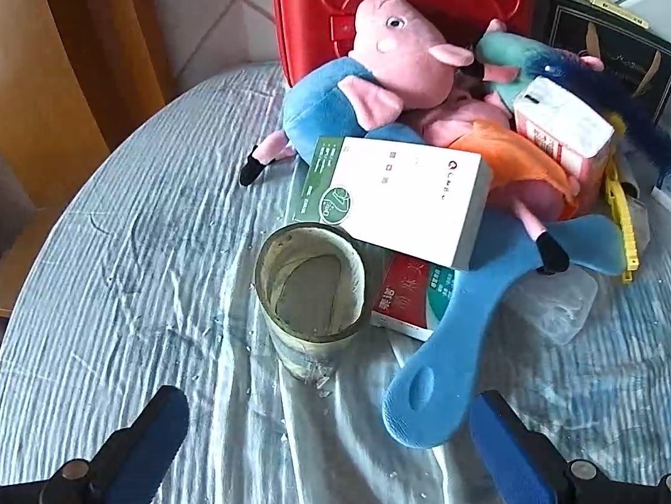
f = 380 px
Between the pink carton and the pink pig plush, the greater distance from the camera belongs to the pink pig plush.
The estimated width of the white box is 74 mm.
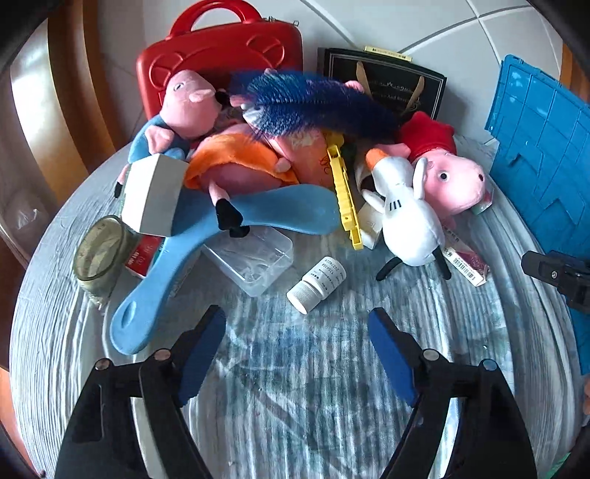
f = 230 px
The estimated width of the small white ribbed-cap plastic bottle is 27 mm.
